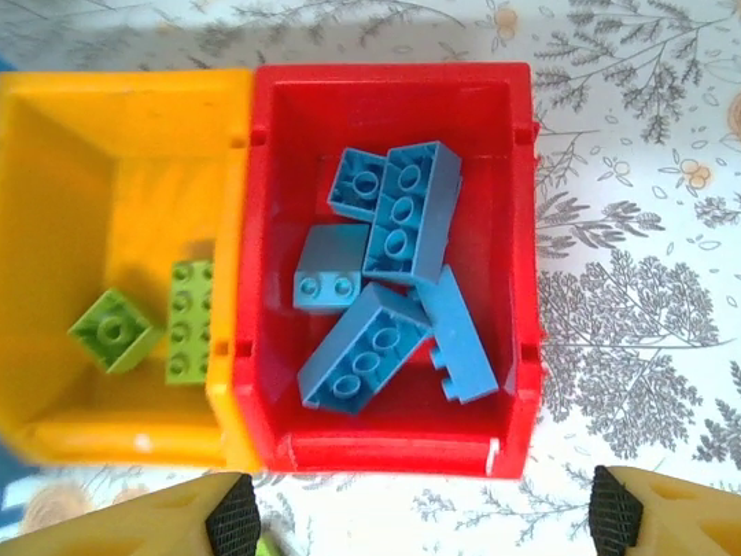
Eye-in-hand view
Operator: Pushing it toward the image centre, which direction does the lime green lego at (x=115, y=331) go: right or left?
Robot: right
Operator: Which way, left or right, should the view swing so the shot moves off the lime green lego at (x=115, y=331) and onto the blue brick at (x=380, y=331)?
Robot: right
